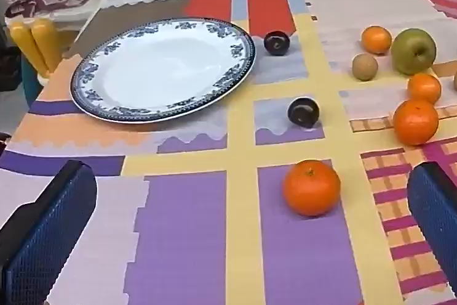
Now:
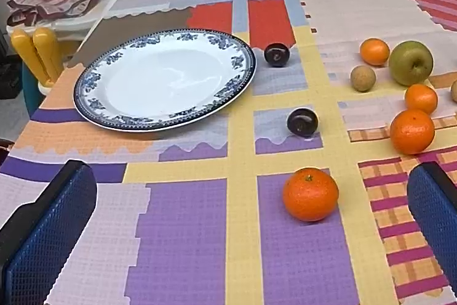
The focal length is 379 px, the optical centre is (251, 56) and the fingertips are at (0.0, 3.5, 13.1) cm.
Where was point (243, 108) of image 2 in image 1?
[243, 97]
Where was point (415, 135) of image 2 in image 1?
[419, 125]
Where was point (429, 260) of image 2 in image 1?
[431, 256]
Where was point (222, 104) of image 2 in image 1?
[222, 94]
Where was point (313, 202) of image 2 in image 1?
[315, 194]
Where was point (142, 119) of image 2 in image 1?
[140, 110]
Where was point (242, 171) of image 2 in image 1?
[241, 163]
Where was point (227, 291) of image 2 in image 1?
[228, 287]
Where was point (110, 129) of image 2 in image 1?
[107, 120]
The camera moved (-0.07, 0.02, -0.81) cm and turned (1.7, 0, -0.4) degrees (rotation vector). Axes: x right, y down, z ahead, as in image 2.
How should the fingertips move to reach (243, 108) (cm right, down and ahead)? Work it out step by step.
Same point in image 1: (243, 97)
Lens distortion: small
Without the rotation = (243, 97) rotated by (-1.7, 0, 0.4) degrees = (243, 108)
Shift in x = 243 - 243 = 0 px, too small to triangulate
Depth ≈ 39.1 cm
Right of the camera = (x - centre x) * depth / focal length = (243 - 251) * 39.1 / 379 = -0.8 cm
Down from the camera = (y - centre y) * depth / focal length = (108 - 56) * 39.1 / 379 = 5.4 cm
From the fingertips = (right, down, depth) - fingertips = (-0.8, 5.4, 39.1) - (0.0, 3.5, 13.1) = (-0.8, 1.9, 26.0) cm
Between the fingers? no
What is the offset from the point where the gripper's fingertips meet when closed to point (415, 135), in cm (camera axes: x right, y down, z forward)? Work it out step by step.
Same point in image 1: (419, 125)
Lens distortion: too large to triangulate
Depth ≈ 29.1 cm
Right of the camera ≈ 13.7 cm
Down from the camera ≈ 6.6 cm
From the fingertips = (right, down, depth) - fingertips = (13.7, 6.6, 29.1) - (0.0, 3.5, 13.1) = (13.7, 3.1, 16.0) cm
Between the fingers? no
